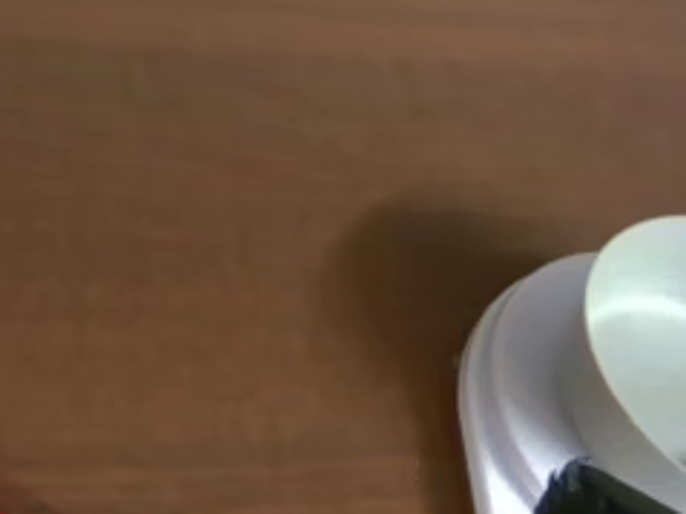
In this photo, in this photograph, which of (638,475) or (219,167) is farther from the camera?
(219,167)

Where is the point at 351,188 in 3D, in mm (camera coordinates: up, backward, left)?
(35, -481, -3)

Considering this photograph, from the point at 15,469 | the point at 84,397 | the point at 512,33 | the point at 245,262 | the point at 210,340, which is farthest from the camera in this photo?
the point at 512,33

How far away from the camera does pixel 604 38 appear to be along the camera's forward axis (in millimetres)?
597

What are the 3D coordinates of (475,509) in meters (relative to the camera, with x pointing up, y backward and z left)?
(-0.097, -0.394, -0.048)

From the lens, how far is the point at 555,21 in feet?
1.952

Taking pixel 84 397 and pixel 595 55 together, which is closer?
pixel 84 397

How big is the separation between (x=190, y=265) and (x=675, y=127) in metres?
0.295

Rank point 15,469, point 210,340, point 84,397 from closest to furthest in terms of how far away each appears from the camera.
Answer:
1. point 15,469
2. point 84,397
3. point 210,340

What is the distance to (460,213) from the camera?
19.30 inches

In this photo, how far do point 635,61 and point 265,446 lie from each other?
0.342 meters

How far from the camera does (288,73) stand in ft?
1.683

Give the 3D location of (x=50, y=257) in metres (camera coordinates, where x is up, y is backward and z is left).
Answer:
(-0.001, -0.410, 0.132)

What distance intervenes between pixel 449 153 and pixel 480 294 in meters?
0.085

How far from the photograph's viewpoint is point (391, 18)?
0.560 meters

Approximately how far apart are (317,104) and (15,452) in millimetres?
246

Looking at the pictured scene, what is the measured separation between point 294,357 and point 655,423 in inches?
5.54

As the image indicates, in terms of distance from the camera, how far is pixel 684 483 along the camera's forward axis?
13.51 inches

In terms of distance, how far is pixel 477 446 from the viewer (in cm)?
39.6

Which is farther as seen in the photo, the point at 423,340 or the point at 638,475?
the point at 423,340

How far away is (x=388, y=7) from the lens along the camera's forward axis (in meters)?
0.565

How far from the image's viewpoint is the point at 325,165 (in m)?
0.485
